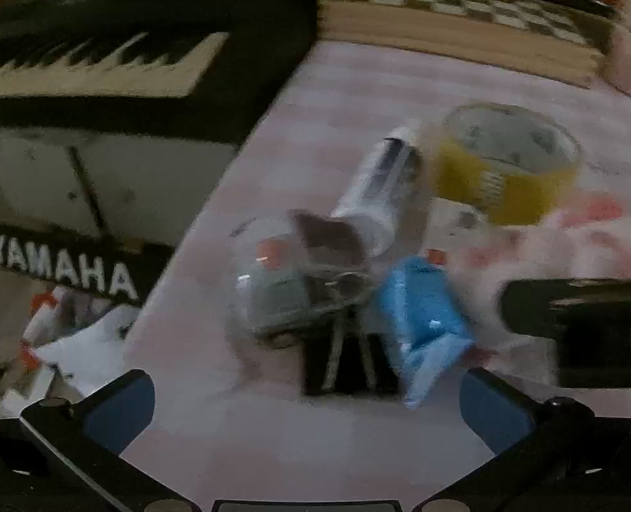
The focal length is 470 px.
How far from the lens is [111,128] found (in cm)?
39.0

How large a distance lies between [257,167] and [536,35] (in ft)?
1.01

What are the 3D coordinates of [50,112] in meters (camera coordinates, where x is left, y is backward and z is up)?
(0.258, -0.396, 0.141)

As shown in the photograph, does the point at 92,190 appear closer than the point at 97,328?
No

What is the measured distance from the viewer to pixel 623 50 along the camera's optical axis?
0.39m

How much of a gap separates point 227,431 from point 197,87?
28.5 cm

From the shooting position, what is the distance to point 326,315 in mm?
195

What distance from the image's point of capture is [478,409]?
0.13 meters

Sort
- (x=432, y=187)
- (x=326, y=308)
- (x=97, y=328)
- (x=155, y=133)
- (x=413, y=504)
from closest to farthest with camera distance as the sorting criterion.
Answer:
(x=413, y=504) → (x=326, y=308) → (x=432, y=187) → (x=155, y=133) → (x=97, y=328)

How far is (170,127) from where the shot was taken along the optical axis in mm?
375

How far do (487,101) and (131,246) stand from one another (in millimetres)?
1005

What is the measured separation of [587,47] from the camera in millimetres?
380

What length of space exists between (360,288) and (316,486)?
0.266 feet

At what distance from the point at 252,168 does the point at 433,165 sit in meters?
0.12

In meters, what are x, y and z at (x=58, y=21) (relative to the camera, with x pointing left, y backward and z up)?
(0.315, -0.468, 0.289)

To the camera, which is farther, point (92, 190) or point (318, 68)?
point (92, 190)

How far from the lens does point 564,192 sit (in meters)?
0.25

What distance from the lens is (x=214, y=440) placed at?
0.18 m

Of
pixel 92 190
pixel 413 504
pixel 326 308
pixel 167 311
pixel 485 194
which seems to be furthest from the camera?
pixel 92 190

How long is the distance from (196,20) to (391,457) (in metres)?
0.44

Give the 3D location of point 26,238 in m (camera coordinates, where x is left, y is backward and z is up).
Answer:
(0.562, -0.803, 0.035)

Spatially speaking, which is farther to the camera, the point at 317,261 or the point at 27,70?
the point at 27,70

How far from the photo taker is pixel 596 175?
306 mm
